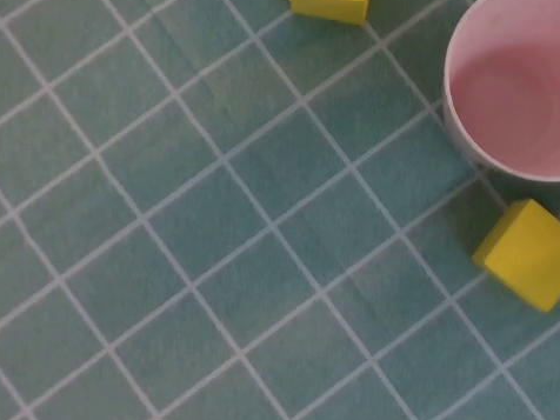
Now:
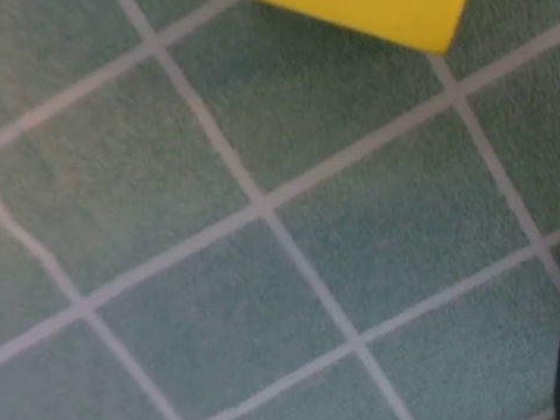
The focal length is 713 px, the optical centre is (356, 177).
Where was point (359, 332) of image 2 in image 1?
[352, 158]
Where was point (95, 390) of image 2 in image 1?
[231, 200]
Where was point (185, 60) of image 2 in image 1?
[267, 42]
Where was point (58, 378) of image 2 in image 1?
[213, 195]
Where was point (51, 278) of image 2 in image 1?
[211, 145]
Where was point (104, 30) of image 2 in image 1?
[233, 33]
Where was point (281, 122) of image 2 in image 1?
[308, 64]
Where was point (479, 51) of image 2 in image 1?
[388, 25]
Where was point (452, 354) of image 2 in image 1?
[397, 165]
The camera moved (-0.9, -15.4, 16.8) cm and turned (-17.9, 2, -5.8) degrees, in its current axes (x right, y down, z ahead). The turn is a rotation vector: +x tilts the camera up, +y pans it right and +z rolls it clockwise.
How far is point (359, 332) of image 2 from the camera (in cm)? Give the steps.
In image 1: (352, 158)
Lens distortion: small
Corrected for the turn = (352, 158) rotated by (17.9, -2, 5.8) degrees = (340, -76)
Shift in y = -76 - 332 = -408 px
Pixels from centre = -76 - 177 = -253 px
Depth = (focal length * move down - pixels from centre * move ahead) / shift = (713 * (-15.4) - (-253) * 16.8) / (-408) = (-10980.2 - (-4250.4)) / (-408) = -6729.8 / (-408) = 16.5 cm
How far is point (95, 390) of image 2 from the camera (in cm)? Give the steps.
In image 1: (231, 200)
Lens distortion: small
Corrected for the turn = (231, 200) rotated by (17.9, -2, 5.8) degrees = (209, -44)
Shift in y = -44 - 390 = -434 px
Pixels from centre = -44 - 177 = -221 px
Depth = (focal length * move down - pixels from centre * move ahead) / shift = (713 * (-15.4) - (-221) * 16.8) / (-434) = (-10980.2 - (-3712.8)) / (-434) = -7267.4 / (-434) = 16.7 cm
